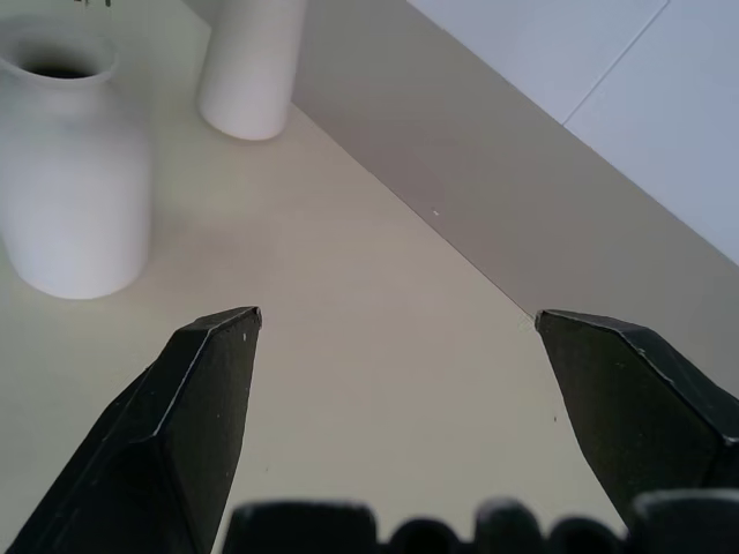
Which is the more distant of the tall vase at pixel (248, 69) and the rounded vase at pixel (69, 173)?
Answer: tall vase
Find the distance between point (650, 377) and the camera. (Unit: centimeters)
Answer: 6.8
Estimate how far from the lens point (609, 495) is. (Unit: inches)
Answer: 3.1
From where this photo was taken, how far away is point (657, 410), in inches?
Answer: 2.6
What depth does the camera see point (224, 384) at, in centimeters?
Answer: 8.0
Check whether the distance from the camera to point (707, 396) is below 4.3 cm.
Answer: Nope
